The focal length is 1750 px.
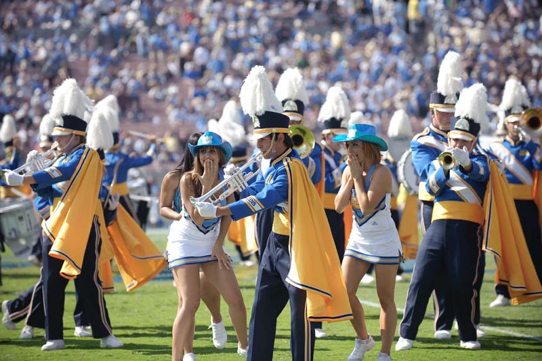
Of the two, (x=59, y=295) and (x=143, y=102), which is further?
(x=143, y=102)

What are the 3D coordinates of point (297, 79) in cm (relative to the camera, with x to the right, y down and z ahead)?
(27, -103, 1775)

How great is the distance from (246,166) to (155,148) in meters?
10.7

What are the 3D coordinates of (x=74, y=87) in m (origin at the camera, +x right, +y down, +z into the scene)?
(-1.69, -0.80, 15.09)

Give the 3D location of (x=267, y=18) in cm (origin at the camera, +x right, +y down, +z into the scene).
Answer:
(-11, -558, 6041)

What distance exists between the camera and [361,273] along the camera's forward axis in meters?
13.1

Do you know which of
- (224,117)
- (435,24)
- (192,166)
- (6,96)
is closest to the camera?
(192,166)

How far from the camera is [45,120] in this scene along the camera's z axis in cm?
2237

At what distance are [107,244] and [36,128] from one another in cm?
3116

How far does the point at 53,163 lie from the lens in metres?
14.9

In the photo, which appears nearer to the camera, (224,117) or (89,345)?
(89,345)

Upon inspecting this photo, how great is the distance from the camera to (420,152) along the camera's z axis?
14.9 meters

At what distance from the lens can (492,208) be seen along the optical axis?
1412 cm

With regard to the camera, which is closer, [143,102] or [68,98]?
[68,98]

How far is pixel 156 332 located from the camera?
15.9m

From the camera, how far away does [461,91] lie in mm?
15820

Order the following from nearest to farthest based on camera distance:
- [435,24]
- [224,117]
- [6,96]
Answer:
[224,117] < [6,96] < [435,24]

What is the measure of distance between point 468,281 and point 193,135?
2664 mm

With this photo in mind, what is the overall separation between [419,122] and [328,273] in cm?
3908

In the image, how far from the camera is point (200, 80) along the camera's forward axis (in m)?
54.1

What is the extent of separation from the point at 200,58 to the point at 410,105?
787 cm

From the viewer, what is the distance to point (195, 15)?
60.6 metres

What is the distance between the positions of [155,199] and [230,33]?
114 ft
